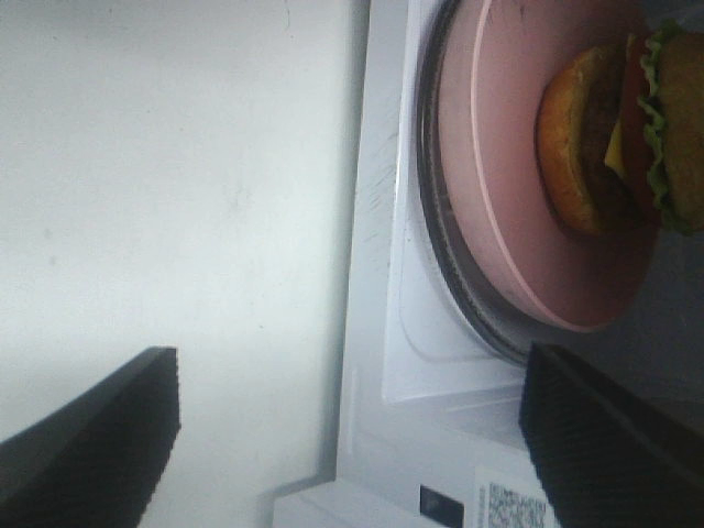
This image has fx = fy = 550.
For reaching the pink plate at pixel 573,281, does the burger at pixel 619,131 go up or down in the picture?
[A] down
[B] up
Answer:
[A]
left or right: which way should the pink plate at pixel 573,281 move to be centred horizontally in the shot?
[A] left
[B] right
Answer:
[A]
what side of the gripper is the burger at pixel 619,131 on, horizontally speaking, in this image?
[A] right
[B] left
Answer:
[A]
